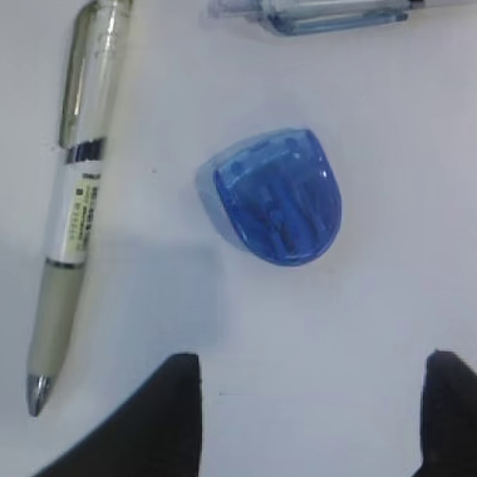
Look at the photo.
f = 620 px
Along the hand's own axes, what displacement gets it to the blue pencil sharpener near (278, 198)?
It's 1.0 centimetres to the left, 1.4 centimetres up and 8.4 centimetres forward.
